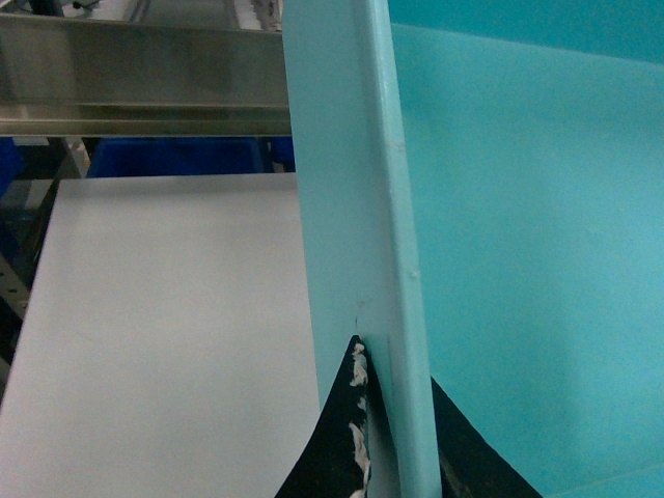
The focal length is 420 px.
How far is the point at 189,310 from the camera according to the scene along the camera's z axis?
39.2 centimetres

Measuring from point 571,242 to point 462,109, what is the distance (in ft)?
0.273

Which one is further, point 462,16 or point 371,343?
point 462,16

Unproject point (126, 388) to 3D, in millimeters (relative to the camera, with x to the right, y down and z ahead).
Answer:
(-175, 106, 338)

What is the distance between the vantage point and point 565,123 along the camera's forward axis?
8.42 inches

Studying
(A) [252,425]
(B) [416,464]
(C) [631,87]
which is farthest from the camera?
(A) [252,425]

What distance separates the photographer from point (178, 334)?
37.5 cm

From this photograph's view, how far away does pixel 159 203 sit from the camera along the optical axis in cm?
49.1

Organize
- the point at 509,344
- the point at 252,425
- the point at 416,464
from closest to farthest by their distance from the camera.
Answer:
1. the point at 416,464
2. the point at 509,344
3. the point at 252,425

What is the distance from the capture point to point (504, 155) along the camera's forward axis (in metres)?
0.197

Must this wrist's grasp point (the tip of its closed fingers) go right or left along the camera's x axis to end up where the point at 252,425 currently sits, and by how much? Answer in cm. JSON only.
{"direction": "left", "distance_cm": 8.2}

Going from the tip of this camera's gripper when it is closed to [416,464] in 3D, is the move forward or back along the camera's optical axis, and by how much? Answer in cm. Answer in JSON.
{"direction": "back", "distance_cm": 3.4}

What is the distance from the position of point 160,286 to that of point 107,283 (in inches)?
2.00

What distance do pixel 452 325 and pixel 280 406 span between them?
223mm

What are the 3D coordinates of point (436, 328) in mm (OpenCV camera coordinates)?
(37, 28, 167)

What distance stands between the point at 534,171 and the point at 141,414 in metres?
0.324

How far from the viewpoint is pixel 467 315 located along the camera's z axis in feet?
0.571

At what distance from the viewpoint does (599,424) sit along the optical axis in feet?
0.617

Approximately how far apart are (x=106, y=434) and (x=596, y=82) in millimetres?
400

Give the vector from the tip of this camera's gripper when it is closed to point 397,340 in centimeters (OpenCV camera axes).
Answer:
(0.0, -0.9, -3.2)

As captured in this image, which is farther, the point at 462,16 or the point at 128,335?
the point at 128,335

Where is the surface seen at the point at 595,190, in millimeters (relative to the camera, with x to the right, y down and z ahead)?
(128, -35, 212)

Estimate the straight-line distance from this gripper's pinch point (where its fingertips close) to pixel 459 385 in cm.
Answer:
8.3

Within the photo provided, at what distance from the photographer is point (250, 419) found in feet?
1.129

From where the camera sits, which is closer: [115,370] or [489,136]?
[489,136]

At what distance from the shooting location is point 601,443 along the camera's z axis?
0.186 metres
